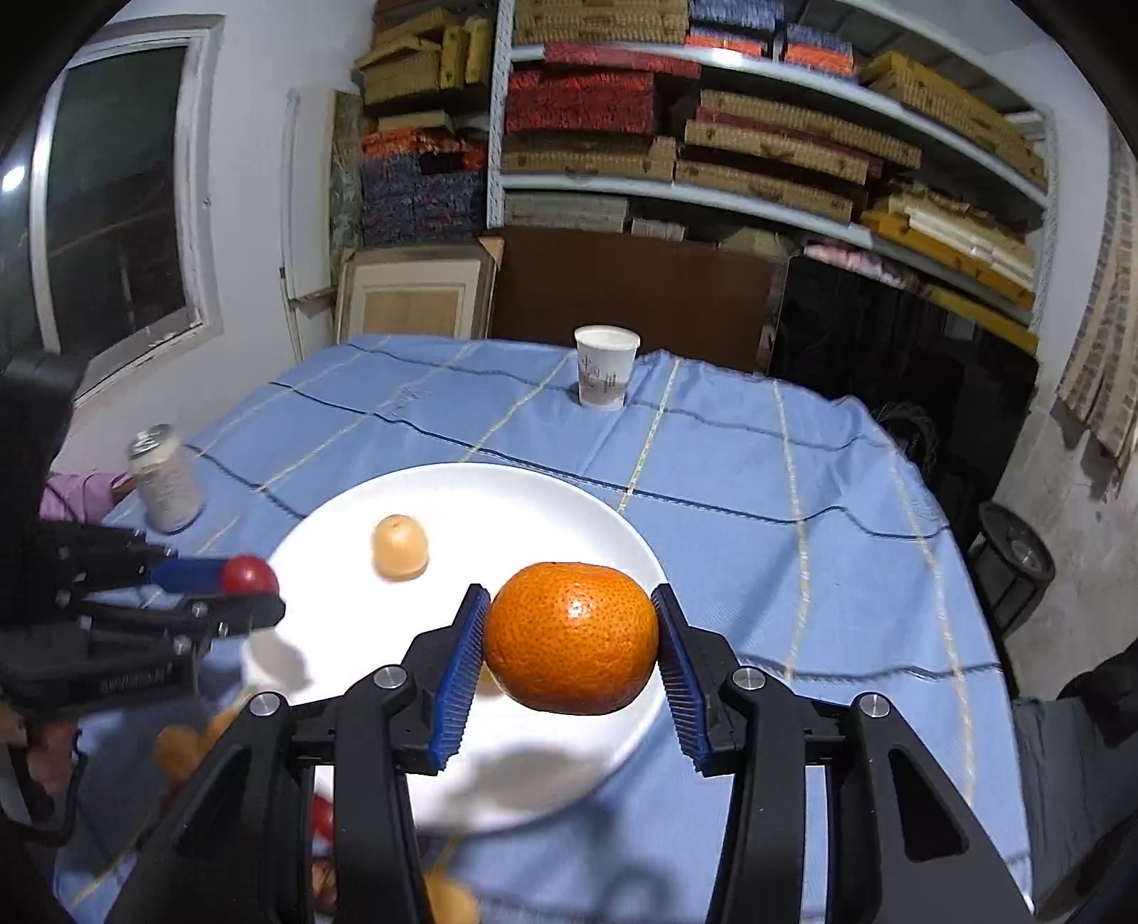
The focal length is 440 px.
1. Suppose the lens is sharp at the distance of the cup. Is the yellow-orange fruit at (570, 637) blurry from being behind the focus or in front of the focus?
in front of the focus
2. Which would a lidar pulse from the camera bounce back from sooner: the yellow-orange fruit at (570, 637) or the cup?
the yellow-orange fruit
